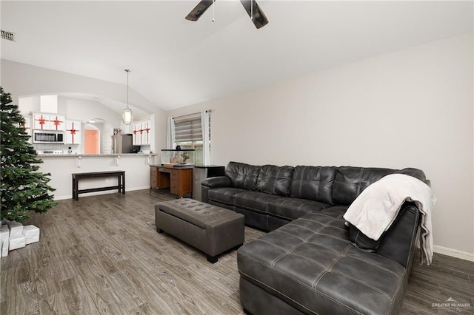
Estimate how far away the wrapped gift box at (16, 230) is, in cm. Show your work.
Edge pixels: (8, 227), (23, 227)
Physical size ≈ 17.5 cm
Size in the image = 23 - 8 = 15 px
Focal length ≈ 200 px
Depth = focal length · physical size / size in the image = 200 · 17.5 / 15 = 233.3 cm
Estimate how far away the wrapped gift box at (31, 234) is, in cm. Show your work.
Edge pixels: (30, 224), (30, 244)
Physical size ≈ 23.6 cm
Size in the image = 244 - 224 = 20 px
Depth = focal length · physical size / size in the image = 200 · 23.6 / 20 = 236.0 cm
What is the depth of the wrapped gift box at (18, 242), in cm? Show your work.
Edge pixels: (9, 242), (25, 242)
Physical size ≈ 19.2 cm
Size in the image = 25 - 9 = 16 px
Depth = focal length · physical size / size in the image = 200 · 19.2 / 16 = 240.0 cm
